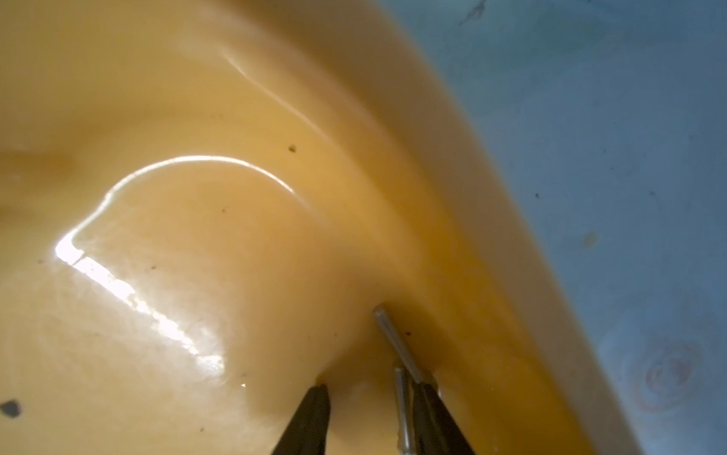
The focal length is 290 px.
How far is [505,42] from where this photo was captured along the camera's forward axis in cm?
9.0

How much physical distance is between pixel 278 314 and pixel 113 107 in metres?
0.062

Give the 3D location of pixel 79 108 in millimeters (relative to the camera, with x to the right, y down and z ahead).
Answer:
(-63, -25, 65)

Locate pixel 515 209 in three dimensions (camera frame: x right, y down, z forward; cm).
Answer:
(5.4, -0.6, 10.2)

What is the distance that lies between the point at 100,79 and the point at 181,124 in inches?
0.65

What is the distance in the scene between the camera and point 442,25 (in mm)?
85

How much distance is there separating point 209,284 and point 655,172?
0.529 feet

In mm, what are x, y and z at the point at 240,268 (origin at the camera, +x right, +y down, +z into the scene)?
(-34, 11, 81)

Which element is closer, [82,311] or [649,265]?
[82,311]

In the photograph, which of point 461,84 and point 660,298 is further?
point 660,298

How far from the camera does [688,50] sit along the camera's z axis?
0.338 feet

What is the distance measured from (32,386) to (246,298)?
5.9 cm

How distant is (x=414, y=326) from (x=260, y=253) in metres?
0.054

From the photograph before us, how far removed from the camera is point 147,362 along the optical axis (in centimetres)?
7.9

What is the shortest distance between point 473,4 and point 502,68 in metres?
0.019

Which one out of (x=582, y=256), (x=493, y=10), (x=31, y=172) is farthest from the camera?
(x=582, y=256)

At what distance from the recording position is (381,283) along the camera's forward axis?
0.091m

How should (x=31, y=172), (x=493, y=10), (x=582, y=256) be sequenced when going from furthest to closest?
(x=582, y=256)
(x=493, y=10)
(x=31, y=172)

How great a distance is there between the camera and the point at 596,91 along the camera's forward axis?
0.325ft

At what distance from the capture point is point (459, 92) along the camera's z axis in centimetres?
9.0

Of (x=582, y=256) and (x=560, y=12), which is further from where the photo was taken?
(x=582, y=256)

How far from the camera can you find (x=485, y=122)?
93mm

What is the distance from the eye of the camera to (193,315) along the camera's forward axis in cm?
8.0
